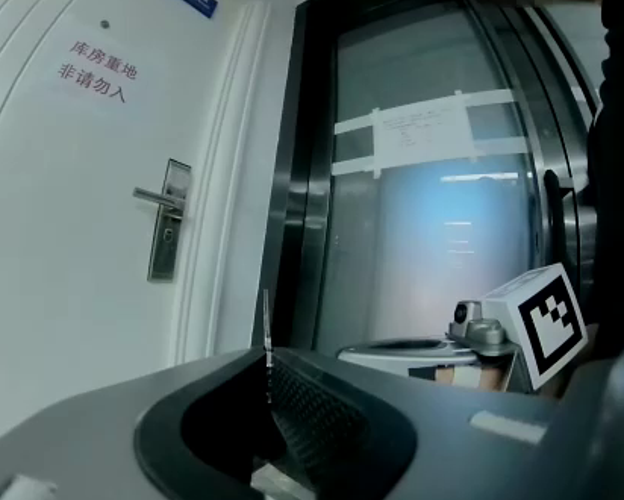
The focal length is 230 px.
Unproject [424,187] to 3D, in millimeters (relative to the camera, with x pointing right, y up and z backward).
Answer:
(361, 194, -696)

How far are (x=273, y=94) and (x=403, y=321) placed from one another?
95.5 centimetres

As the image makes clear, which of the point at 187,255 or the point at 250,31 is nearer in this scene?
the point at 187,255

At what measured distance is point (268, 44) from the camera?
2.518 feet

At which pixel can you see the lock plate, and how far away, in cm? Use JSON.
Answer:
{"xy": [165, 221], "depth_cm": 50.0}

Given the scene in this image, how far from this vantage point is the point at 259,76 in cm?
73.1

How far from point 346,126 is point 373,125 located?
0.375 ft

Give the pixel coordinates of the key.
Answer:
[267, 323]

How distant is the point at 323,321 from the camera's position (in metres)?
0.79

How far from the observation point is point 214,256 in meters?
0.59

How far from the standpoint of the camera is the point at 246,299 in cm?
72.3

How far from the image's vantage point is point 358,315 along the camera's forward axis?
0.74 metres

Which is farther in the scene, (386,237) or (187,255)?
(386,237)

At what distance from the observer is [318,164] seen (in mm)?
882

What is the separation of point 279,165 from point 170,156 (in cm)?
40.9

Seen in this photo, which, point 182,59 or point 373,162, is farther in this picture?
point 373,162

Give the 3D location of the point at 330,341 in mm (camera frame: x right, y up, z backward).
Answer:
(71, -315, -768)

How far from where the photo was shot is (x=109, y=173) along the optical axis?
372 millimetres

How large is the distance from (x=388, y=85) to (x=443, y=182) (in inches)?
18.15

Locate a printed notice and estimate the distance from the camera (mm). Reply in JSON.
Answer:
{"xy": [97, 75], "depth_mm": 302}
